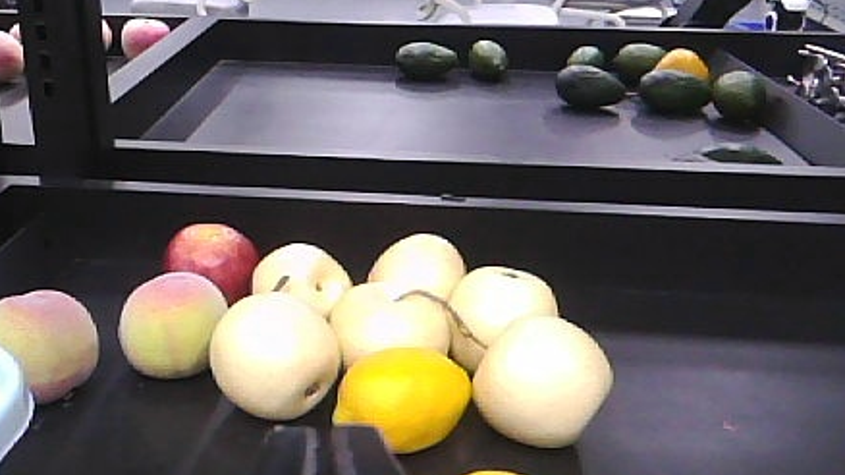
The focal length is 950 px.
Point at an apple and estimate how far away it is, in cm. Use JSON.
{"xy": [272, 346], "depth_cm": 60.2}
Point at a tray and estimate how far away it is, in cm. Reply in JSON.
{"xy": [770, 342], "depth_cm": 73.6}
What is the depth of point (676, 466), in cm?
58.7
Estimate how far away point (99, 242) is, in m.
0.873
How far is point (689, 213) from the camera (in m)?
0.797
